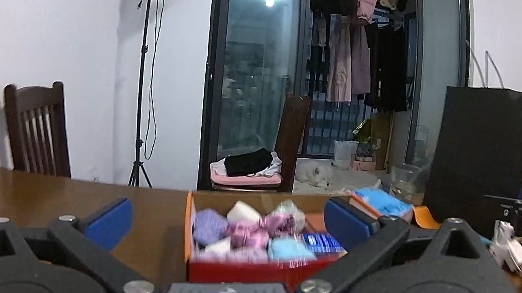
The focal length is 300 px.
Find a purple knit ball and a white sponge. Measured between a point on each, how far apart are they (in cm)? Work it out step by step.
Purple knit ball: at (208, 225), depth ≈ 46.0 cm
White sponge: at (242, 212), depth ≈ 48.2 cm
Offset across the image ≈ 5.8 cm
Depth offset = 48.2 - 46.0 = 2.2 cm
Straight-line distance = √(offset across the image² + depth offset²) = √(5.8² + 2.2²) = 6.2 cm
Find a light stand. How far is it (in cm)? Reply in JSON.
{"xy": [142, 74], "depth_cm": 168.4}
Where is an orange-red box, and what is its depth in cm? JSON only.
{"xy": [230, 268], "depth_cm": 31.4}
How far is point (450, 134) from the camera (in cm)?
58.5
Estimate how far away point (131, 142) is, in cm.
191.4
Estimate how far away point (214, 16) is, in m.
1.898
